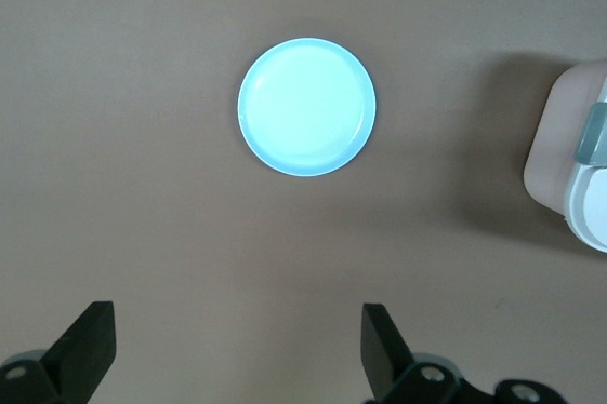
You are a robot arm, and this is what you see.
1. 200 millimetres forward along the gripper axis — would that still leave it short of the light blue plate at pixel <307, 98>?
yes
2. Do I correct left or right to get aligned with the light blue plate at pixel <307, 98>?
Right for the light blue plate at pixel <307, 98>.
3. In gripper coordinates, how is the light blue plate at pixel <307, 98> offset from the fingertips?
Move the gripper 69 millimetres right, 122 millimetres up and 424 millimetres forward.
